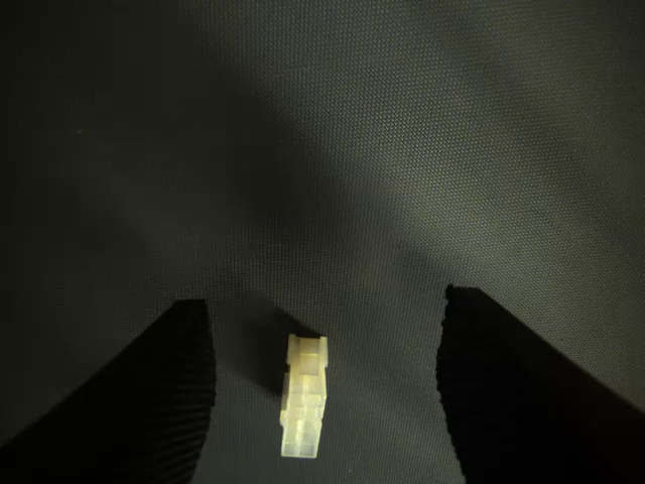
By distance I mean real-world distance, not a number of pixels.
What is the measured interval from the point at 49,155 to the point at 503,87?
0.121 m

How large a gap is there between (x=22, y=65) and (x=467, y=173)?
11.9 cm

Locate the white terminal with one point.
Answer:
(305, 408)

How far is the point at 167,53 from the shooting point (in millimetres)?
155

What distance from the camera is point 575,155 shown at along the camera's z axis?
17.2 centimetres

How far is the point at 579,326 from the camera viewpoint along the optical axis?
19.2 centimetres

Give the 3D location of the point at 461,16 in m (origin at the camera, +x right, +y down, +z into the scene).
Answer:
(0.035, -0.057, 0.156)

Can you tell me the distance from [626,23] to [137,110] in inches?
5.06

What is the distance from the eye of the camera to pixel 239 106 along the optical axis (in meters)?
0.161

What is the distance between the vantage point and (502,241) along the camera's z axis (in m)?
0.180

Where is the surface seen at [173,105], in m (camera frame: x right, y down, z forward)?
(-0.039, -0.036, 0.160)

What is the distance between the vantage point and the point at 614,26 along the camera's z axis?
0.160m

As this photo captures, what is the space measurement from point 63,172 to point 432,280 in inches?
4.26

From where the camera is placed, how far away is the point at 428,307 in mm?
187

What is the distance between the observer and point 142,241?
0.173m
